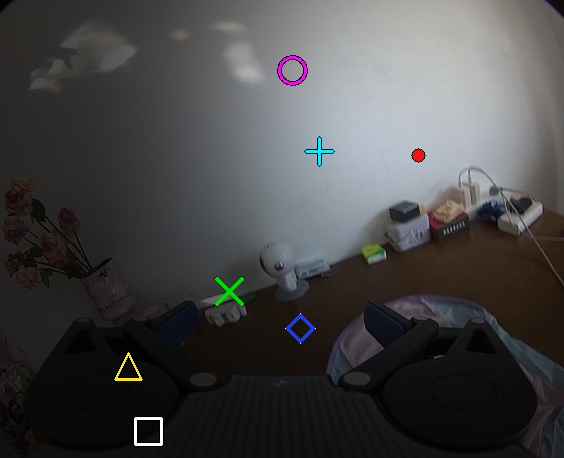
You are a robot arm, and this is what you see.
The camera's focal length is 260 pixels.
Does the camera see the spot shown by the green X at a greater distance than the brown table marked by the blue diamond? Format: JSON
{"value": true}
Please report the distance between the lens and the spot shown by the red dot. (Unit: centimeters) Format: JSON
{"value_cm": 59.6}
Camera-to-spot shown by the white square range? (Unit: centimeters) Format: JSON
{"value_cm": 3.8}
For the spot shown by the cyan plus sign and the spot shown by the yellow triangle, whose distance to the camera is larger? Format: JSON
{"value": "spot shown by the cyan plus sign"}
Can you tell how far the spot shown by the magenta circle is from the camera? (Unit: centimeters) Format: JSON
{"value_cm": 52.9}
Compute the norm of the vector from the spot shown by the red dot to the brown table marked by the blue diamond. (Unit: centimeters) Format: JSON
{"value_cm": 51.1}
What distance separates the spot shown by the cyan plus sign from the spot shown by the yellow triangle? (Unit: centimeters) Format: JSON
{"value_cm": 60.6}
